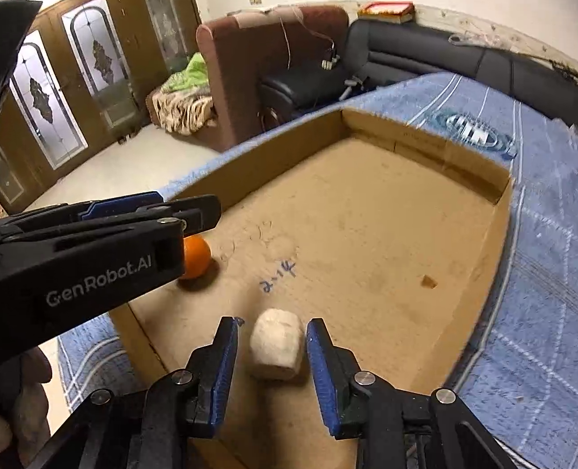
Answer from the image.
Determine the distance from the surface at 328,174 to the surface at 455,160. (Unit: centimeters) 12.8 cm.
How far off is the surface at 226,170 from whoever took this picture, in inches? 8.7 in.
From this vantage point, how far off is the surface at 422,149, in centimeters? 24.6 cm.
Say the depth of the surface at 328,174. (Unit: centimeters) 25.0 cm.
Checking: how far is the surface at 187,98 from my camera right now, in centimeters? 170.2 cm.
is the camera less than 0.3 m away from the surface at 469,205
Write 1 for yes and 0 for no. 1
